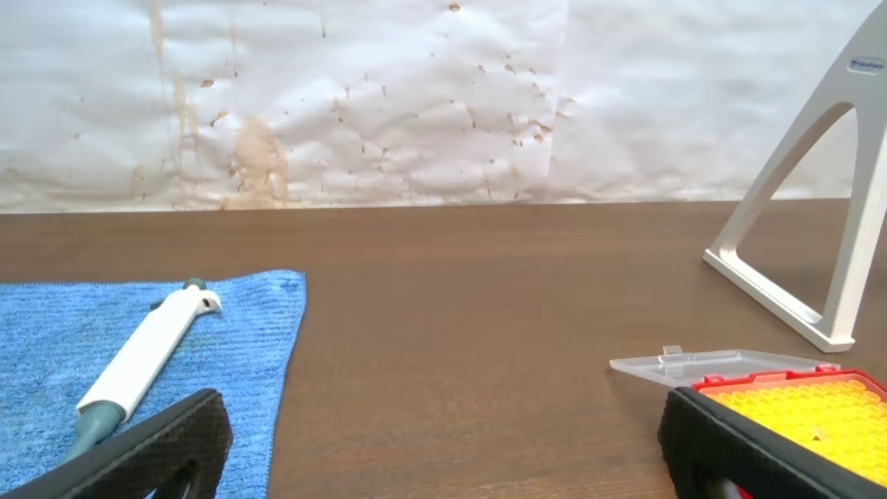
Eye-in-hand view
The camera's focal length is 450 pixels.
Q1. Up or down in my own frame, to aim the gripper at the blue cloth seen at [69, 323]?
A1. For pointing at the blue cloth seen at [69, 323], the required vertical shift in the end effector's frame is down.

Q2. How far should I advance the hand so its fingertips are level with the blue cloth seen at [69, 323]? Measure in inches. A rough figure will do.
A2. Along where the gripper points, the separation between its tips and the blue cloth seen at [69, 323] is 9 in.

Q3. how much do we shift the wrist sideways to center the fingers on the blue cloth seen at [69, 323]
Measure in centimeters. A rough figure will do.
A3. Seen from the wrist camera, the blue cloth seen at [69, 323] is offset from the fingertips by 32 cm to the left.

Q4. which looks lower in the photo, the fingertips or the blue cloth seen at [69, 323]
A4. The fingertips are lower in the photo.

